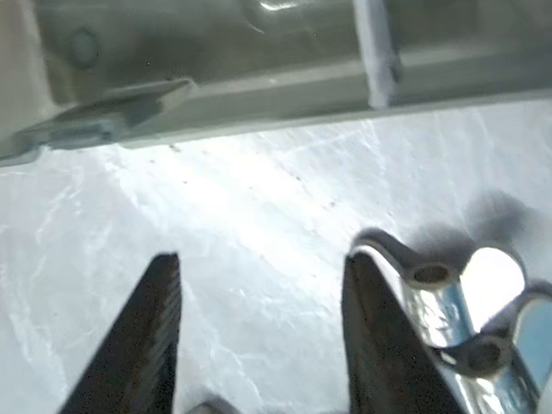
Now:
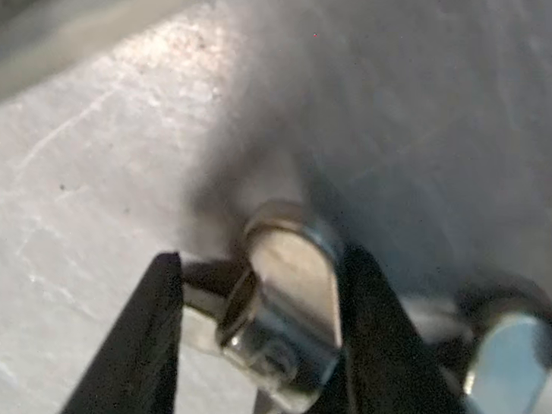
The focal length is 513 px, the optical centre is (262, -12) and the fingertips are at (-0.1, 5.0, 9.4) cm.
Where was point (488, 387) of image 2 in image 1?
[524, 341]
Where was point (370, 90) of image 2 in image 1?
[499, 175]
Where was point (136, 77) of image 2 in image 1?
[372, 129]
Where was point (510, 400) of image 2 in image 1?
[538, 355]
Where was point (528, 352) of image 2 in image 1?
[551, 327]
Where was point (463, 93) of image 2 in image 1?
[546, 190]
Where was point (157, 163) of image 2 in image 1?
[365, 179]
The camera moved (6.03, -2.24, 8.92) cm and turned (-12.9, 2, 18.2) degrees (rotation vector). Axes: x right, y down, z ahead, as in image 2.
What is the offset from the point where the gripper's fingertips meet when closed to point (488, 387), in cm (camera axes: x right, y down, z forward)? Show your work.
Match in image 1: (524, 341)
Lens distortion: small
Without the rotation = (524, 341) rotated by (12.9, -2, -18.2) degrees = (547, 107)
Parallax in y = 107 − 387 = -280 px
Pixels from centre = 107 − (-12) = 119 px
Depth = (focal length × move down − pixels from centre × move ahead) / parallax = (513 × (-2.24) − 119 × 8.92) / (-280) = (-1149.12 − 1061.48) / (-280) = -2210.6 / (-280) = 7.9 cm
Right of the camera ≈ 3.5 cm
Down from the camera ≈ 5.8 cm
From the fingertips = (right, down, depth) − fingertips = (3.5, 5.8, 7.9) − (-0.1, 5.0, 9.4) = (3.6, 0.8, -1.5) cm
Is that point where the fingertips would close? maybe
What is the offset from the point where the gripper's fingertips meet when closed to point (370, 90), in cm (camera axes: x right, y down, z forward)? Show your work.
Match in image 1: (499, 175)
Lens distortion: small
Without the rotation = (499, 175) rotated by (12.9, -2, -18.2) degrees = (496, -22)
Parallax in x = 496 − 370 = 126 px
Pixels from centre = 496 − 262 = 234 px
Depth = (focal length × move right − pixels from centre × move ahead) / parallax = (513 × 6.03 − 234 × 8.92) / 126 = (3093.39 − 2087.28) / 126 = 1006.11 / 126 = 8.0 cm
Right of the camera = (x − centre x) × depth / focal length = (370 − 262) × 8.0 / 513 = 1.7 cm
Down from the camera = (y − centre y) × depth / focal length = (90 − (-12)) × 8.0 / 513 = 1.6 cm
From the fingertips = (right, down, depth) − fingertips = (1.7, 1.6, 8.0) − (-0.1, 5.0, 9.4) = (1.8, -3.4, -1.4) cm
Is that point where the fingertips would close? no
